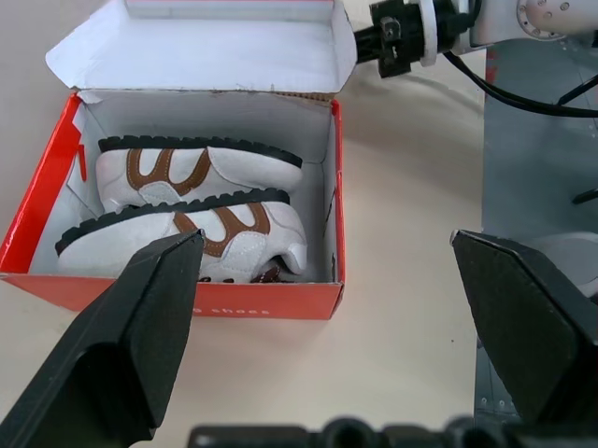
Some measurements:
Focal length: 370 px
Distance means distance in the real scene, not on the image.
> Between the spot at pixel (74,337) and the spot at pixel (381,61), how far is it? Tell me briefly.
Approximately 32.0 centimeters.
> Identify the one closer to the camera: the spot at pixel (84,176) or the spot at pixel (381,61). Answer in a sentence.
The spot at pixel (84,176) is the nearer one.
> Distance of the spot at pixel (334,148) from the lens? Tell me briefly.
25.4 centimeters.
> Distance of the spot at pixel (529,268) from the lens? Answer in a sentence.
The spot at pixel (529,268) sits about 7.3 centimeters away.
